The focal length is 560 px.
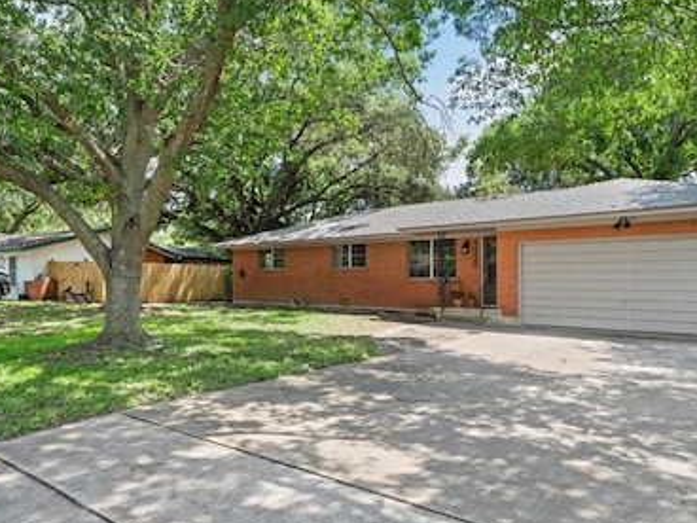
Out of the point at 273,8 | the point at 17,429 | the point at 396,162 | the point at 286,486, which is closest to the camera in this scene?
the point at 286,486

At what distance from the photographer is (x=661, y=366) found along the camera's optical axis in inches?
323

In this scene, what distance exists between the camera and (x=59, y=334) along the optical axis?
35.5ft

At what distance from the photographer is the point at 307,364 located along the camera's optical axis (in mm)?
7915

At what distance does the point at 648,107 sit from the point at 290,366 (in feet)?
26.8

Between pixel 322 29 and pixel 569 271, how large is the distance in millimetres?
7659

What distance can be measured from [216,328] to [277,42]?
5.99 meters

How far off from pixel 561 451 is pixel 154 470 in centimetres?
310

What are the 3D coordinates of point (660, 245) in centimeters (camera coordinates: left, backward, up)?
(-631, -1190, 32)

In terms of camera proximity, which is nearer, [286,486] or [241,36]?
[286,486]

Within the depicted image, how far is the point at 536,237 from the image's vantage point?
44.5 ft

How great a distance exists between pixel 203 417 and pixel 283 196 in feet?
68.3

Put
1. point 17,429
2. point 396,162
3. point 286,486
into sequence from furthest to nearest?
point 396,162
point 17,429
point 286,486

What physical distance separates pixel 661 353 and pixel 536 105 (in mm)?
4698

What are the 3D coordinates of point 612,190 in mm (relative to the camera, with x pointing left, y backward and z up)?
(-6318, -14006, 1706)

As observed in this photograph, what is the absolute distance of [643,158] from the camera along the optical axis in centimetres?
2300

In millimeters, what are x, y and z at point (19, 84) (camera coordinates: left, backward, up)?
(4491, -7323, 2412)

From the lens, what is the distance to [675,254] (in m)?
11.7

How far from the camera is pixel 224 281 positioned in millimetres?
23481

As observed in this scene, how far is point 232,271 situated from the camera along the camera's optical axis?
2277cm

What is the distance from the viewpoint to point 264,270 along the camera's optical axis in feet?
67.4

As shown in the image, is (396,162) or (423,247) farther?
(396,162)
